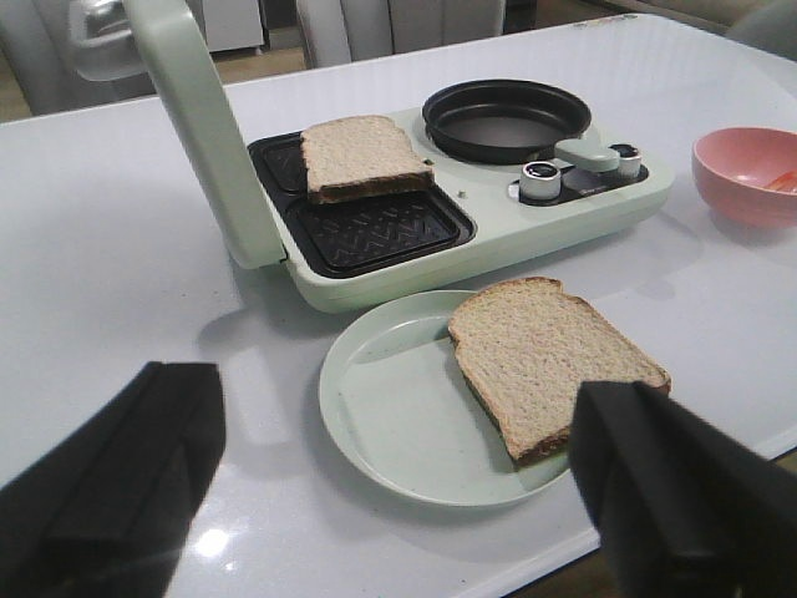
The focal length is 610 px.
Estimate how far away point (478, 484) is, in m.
0.365
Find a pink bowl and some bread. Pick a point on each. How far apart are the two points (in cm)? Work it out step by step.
Pink bowl: pixel (735, 161), depth ≈ 61.1 cm
Bread: pixel (529, 339), depth ≈ 42.9 cm
Difference across the image ≈ 28.8 cm
Depth difference = 61.1 - 42.9 = 18.2 cm
Straight-line distance = √(difference across the image² + depth difference²) = √(28.8² + 18.2²) = 34.1 cm
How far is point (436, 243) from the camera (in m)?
0.468
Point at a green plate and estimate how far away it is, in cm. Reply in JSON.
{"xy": [402, 414], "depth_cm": 40.7}
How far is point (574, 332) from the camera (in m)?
0.427
